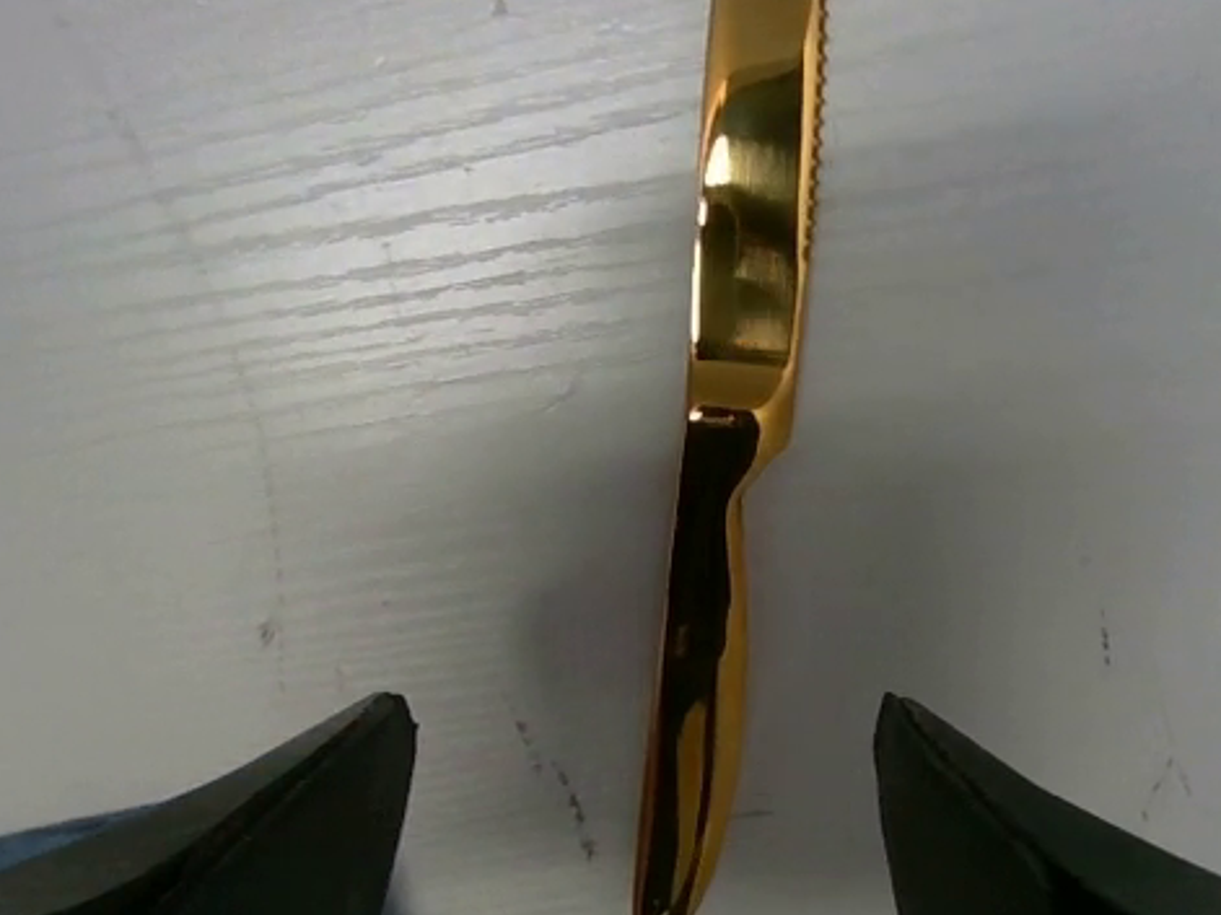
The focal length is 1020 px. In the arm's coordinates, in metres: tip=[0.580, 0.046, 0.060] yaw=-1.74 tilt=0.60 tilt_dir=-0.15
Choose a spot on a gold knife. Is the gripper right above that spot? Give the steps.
Gold knife: at (763, 97)
Going straight down, the gripper lands at: (654, 632)
Offset right in the image: about 0.018 m
Offset up in the image: about 0.090 m
Image right, in the arm's axes = (cos(yaw), sin(yaw)) = (cos(-1.74), sin(-1.74)) = (-0.168, -0.986)
Image up, in the arm's axes = (-sin(yaw), cos(yaw)) = (0.986, -0.168)
Move = offset right * image right + offset up * image up = 0.018 * (-0.168, -0.986) + 0.090 * (0.986, -0.168) = (0.086, -0.033) m
Target = tip + move = (0.580, 0.046) + (0.086, -0.033) = (0.666, 0.013) m
Length of the move = sqrt(0.086^2 + (-0.033)^2) = 0.092 m
Lined up (within 0.02 m)? 0.092 >= 0.02, so no
